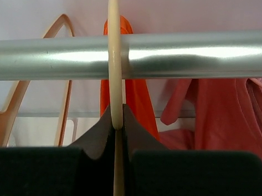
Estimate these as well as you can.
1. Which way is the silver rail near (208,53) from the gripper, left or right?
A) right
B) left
A
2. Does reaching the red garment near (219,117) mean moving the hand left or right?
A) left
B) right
B
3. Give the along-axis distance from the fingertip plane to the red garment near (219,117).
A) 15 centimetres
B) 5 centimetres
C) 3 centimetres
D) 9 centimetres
D
